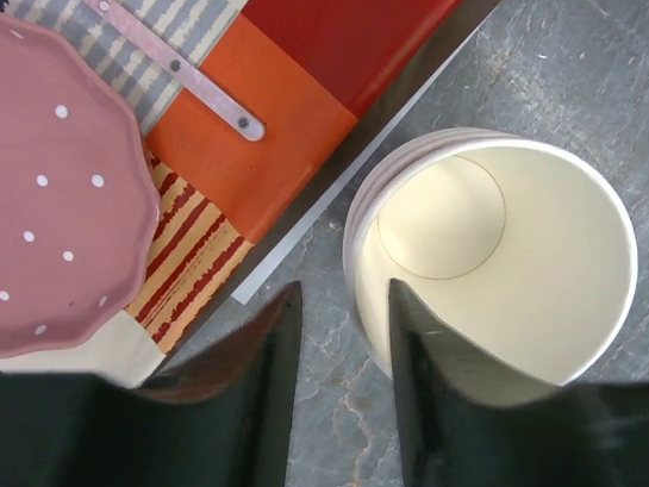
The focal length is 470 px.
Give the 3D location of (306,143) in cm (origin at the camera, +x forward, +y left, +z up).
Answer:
(25.7, 1.0, 5.5)

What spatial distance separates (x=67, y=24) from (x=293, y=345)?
242 millimetres

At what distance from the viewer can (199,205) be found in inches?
10.82

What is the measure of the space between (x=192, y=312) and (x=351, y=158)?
0.132 meters

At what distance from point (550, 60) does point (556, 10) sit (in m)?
0.025

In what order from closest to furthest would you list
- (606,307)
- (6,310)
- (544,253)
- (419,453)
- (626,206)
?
(419,453) → (606,307) → (544,253) → (626,206) → (6,310)

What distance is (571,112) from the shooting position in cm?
24.6

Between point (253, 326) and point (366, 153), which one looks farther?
point (366, 153)

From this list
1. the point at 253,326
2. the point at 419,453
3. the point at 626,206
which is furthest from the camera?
the point at 626,206

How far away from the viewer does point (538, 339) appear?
158 mm

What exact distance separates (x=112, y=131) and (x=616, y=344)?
322mm

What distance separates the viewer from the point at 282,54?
0.247 meters

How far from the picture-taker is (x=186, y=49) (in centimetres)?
25.2

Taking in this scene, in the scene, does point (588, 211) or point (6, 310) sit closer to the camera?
point (588, 211)

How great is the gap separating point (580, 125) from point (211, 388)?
25.3 cm

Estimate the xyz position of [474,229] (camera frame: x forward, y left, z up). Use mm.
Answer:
(230, -75, 7)

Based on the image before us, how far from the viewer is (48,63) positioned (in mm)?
251

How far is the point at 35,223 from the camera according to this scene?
27.9 cm

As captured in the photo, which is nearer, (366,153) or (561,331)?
(561,331)

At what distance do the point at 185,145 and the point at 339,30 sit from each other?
4.19 inches

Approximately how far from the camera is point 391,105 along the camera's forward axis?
0.251 meters

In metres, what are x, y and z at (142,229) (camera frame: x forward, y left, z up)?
(0.268, 0.102, 0.008)

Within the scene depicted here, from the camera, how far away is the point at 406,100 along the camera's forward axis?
25.0 centimetres
